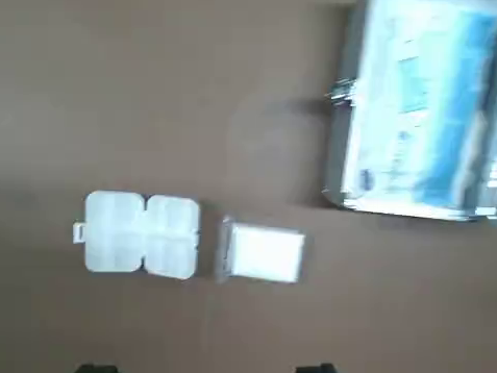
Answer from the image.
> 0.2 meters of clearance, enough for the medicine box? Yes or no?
yes
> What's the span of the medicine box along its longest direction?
about 0.170 meters
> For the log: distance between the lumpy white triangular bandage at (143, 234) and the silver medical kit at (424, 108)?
about 0.383 meters
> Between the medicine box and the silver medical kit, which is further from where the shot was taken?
the medicine box
